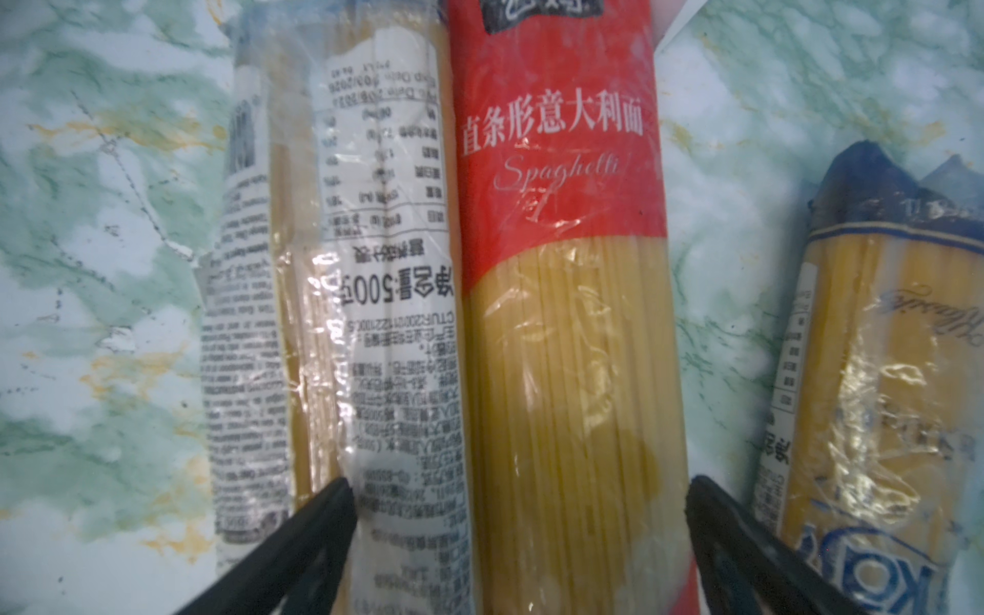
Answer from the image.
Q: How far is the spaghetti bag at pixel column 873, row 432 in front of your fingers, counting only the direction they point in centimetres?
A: Still 1.7 cm.
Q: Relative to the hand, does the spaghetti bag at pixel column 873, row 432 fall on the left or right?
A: Right!
